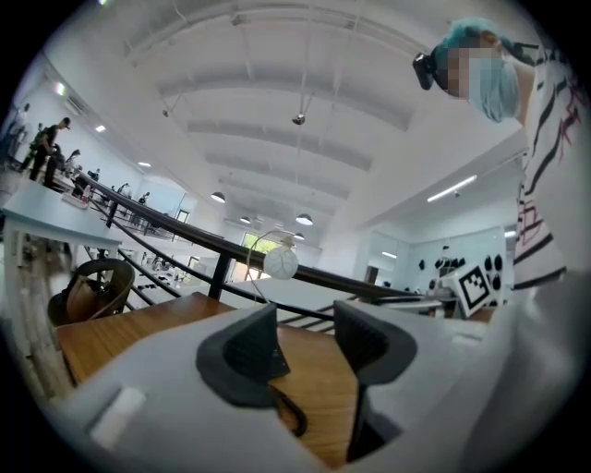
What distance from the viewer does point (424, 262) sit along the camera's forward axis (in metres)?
2.905

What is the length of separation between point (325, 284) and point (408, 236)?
4.046 metres

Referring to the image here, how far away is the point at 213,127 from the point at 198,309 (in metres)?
4.567

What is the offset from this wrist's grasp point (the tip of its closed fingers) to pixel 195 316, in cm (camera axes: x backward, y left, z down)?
(-26.8, 37.7, 23.2)

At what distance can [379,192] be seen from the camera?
2526 mm

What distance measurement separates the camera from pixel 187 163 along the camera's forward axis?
3.328m

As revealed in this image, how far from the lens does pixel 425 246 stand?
3008 mm

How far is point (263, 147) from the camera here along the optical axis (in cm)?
343.9

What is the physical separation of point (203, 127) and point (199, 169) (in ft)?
4.929

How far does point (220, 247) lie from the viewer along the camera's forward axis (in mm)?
690

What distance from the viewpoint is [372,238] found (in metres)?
3.613

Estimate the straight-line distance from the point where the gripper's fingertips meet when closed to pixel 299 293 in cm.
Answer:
215.5

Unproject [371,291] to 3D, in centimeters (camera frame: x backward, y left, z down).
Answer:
(-71.7, -40.3, 32.4)

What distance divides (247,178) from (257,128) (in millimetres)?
2086

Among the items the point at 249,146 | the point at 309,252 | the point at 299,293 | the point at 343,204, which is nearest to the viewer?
the point at 299,293

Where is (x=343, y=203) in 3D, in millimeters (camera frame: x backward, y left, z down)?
(-4783, -1525, -1105)

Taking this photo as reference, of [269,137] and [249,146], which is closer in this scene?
[269,137]

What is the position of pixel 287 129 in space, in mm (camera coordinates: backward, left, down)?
(-2859, 318, -2499)

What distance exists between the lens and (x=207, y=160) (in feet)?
13.466

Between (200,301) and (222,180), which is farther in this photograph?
(222,180)

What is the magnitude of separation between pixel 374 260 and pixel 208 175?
20.535 ft

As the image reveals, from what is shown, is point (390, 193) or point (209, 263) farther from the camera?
point (209, 263)

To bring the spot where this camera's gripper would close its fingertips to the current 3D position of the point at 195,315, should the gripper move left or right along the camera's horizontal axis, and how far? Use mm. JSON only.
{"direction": "left", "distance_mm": 382}

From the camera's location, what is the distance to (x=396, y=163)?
6.739 ft

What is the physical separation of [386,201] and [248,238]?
209.47 inches

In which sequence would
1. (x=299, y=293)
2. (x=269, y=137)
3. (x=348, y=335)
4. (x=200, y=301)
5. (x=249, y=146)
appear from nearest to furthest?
(x=348, y=335)
(x=200, y=301)
(x=299, y=293)
(x=269, y=137)
(x=249, y=146)

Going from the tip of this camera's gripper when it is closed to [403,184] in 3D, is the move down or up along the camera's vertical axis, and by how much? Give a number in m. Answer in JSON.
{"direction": "up", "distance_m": 0.831}
